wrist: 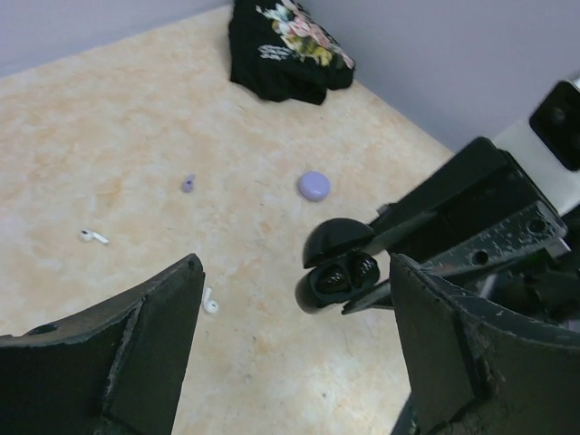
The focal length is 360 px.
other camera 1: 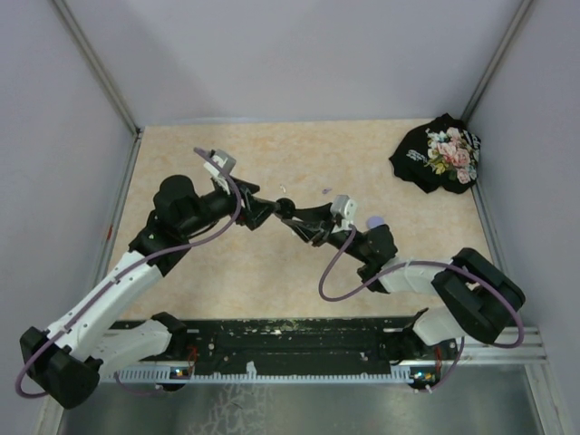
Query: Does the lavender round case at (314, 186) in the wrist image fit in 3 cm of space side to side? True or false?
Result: False
